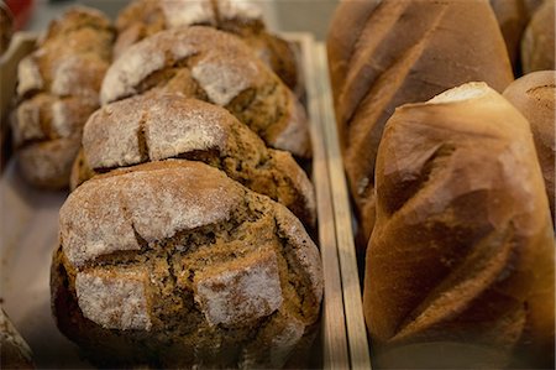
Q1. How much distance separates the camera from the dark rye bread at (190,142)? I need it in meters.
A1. Around 0.880 meters.

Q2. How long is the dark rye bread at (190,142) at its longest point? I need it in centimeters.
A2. Roughly 21.0 centimeters.

